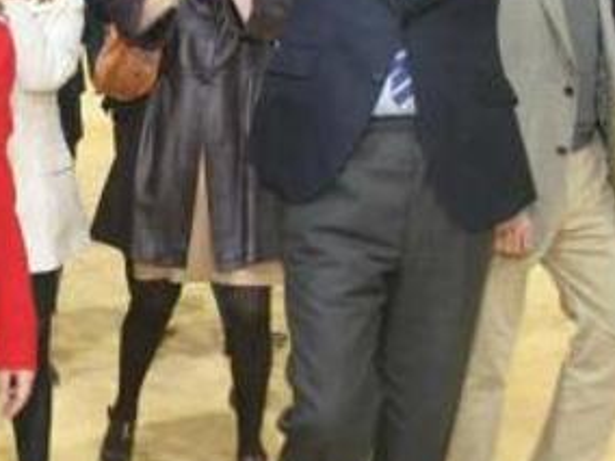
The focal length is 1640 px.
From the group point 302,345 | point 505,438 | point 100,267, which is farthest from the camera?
point 100,267

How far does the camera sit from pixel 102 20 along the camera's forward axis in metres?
4.62

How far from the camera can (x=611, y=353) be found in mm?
4381

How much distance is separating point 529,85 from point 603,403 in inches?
35.0

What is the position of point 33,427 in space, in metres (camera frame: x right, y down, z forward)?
(-0.69, 0.50, 4.14)

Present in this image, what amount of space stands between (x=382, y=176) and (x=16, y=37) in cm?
105

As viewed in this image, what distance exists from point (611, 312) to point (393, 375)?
1032 millimetres

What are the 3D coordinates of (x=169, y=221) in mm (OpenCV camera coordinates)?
(-377, -23, 4512)

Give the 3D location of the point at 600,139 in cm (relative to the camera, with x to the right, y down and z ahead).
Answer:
(75, -24, 435)

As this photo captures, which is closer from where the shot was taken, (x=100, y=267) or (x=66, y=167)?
(x=66, y=167)

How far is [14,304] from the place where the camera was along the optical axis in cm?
307

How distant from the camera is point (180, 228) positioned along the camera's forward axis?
4517 millimetres

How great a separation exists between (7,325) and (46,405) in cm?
111

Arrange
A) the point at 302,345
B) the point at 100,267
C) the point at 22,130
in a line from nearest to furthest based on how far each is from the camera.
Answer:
the point at 302,345 < the point at 22,130 < the point at 100,267

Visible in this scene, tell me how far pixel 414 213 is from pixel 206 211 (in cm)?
117

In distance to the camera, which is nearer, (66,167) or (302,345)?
(302,345)

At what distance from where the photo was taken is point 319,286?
3419 millimetres

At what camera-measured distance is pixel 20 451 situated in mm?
4176

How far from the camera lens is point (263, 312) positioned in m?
4.57

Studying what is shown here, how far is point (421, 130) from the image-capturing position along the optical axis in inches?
134

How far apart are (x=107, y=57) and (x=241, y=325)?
82cm

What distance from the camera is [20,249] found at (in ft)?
10.0
